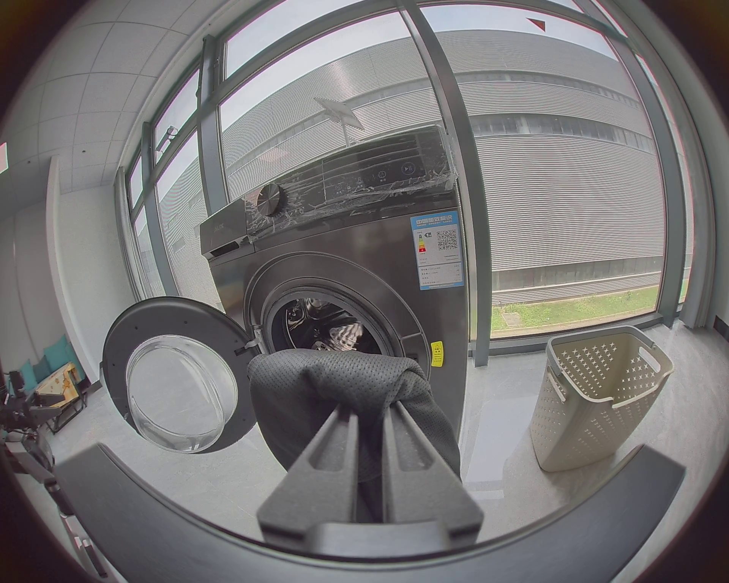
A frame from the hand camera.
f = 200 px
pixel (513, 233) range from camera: 726mm
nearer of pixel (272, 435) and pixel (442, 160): pixel (272, 435)
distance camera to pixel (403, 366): 83mm
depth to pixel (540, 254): 713mm
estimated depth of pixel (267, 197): 308mm
